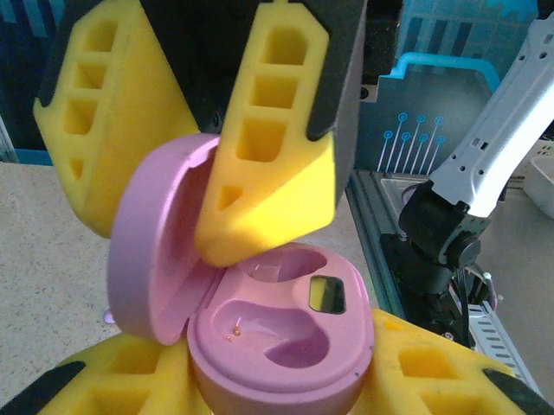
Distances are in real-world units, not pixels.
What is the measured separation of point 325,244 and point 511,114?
0.291 meters

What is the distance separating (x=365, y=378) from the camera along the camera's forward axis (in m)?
0.064

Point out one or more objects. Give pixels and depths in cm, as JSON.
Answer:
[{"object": "pink charging case", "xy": [286, 345], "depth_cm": 6.8}]

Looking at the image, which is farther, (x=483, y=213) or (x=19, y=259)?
(x=19, y=259)

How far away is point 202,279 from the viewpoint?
0.079m

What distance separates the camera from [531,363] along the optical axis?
39.3 cm

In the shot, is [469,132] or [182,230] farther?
[469,132]

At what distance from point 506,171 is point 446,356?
0.353 meters

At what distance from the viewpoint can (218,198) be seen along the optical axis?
7.2 centimetres

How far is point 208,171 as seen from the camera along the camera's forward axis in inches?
3.07

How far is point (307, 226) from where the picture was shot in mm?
87

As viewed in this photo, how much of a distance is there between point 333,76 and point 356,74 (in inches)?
0.43

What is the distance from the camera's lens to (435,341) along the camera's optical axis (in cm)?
6.9

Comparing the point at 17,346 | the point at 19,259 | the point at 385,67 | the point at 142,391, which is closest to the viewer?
the point at 142,391

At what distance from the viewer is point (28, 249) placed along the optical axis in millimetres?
462

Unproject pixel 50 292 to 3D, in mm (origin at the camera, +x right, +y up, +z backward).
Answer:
(-277, -105, -408)

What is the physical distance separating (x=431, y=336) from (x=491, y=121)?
339mm

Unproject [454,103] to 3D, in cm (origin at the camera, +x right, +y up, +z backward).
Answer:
(33.7, 19.6, -63.3)
